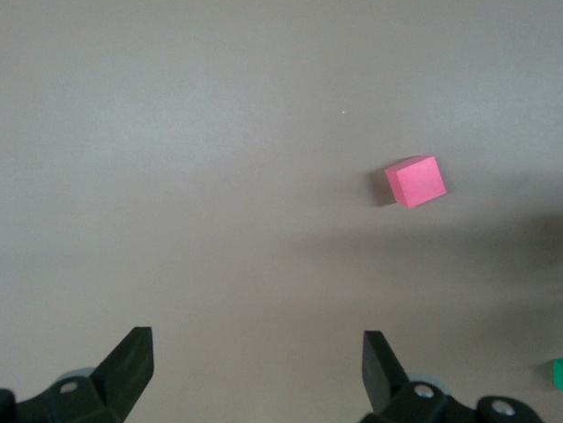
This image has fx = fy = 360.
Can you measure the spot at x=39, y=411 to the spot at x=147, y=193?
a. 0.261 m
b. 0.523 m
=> b
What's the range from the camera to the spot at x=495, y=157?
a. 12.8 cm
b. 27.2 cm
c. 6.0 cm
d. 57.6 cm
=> d
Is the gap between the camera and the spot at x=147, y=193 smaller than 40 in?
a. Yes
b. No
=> a
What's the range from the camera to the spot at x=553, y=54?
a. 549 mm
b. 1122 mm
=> a
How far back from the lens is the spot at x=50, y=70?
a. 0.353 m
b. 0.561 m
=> b
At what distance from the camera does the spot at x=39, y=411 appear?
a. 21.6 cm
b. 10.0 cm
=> b
